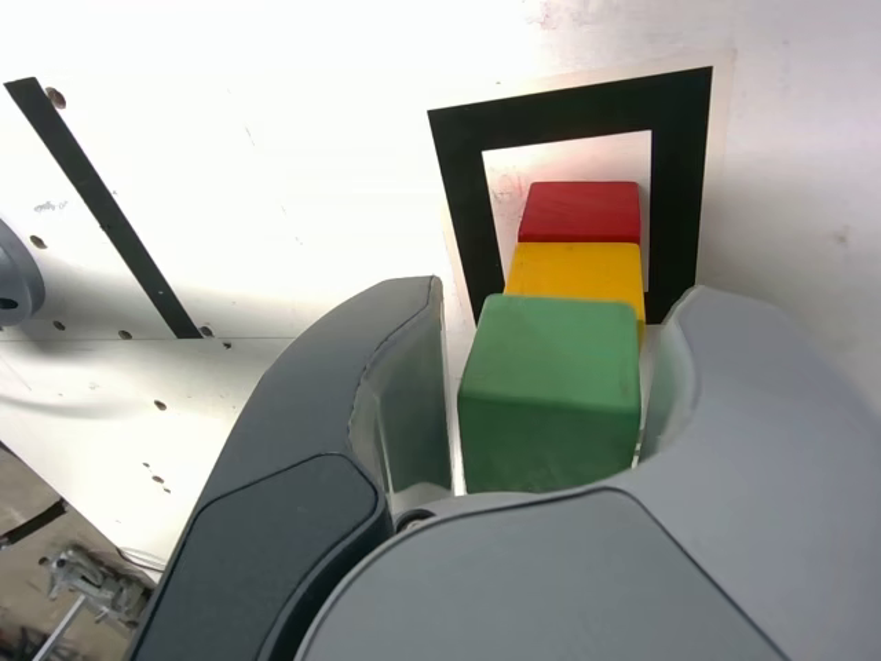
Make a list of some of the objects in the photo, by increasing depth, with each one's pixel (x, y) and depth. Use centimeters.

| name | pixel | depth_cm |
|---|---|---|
| yellow block | [609, 271] | 16.0 |
| red block | [554, 211] | 18.8 |

